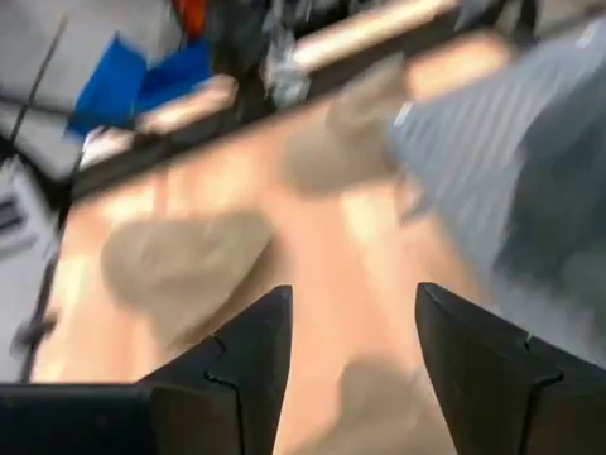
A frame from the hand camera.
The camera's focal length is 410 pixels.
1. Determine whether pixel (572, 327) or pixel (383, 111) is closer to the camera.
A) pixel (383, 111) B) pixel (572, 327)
B)
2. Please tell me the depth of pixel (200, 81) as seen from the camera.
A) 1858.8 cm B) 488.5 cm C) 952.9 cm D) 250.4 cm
D)
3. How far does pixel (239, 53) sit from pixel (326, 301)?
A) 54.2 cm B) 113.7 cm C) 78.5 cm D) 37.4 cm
D)
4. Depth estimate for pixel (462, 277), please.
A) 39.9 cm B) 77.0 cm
A)
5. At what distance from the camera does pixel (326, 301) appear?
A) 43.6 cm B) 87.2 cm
A)
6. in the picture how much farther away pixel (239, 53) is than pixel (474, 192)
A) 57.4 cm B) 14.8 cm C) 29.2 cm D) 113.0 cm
C)
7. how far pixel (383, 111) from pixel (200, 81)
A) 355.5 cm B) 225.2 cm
B)
